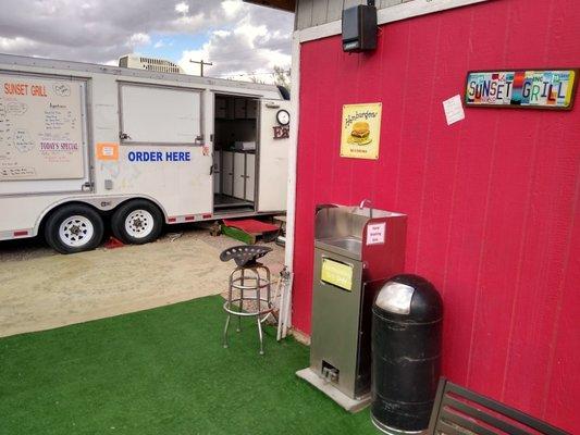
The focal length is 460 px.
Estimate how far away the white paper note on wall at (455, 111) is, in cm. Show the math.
Edge pixels: (450, 97), (457, 122)
Actual span ~ 14.5 cm
Span in the image = sqrt((457 - 450)**2 + (122 - 97)**2) = 26 px
Depth = focal length * actual span / span in the image = 460 * 14.5 / 26 = 256.5 cm
